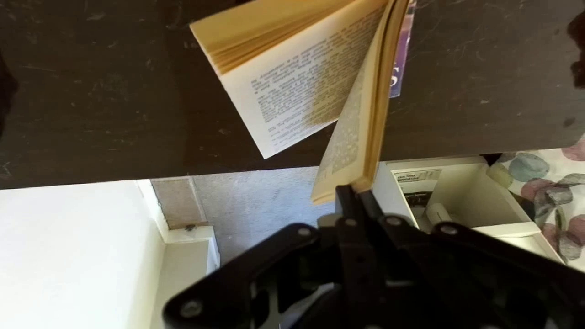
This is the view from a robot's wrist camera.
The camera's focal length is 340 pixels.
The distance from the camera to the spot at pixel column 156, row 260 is 151.1 centimeters.
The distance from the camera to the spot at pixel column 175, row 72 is 33.2 centimeters.
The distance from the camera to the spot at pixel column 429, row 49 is 34.8 centimeters.
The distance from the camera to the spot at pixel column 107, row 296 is 109.3 centimeters.
